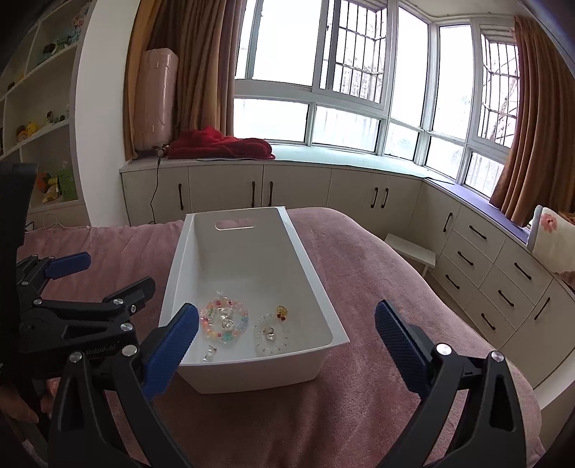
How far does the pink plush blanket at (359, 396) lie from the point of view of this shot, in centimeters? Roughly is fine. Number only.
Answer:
20
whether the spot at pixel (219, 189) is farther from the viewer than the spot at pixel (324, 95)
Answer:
No
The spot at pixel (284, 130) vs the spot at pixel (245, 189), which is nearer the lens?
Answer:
spot at pixel (245, 189)
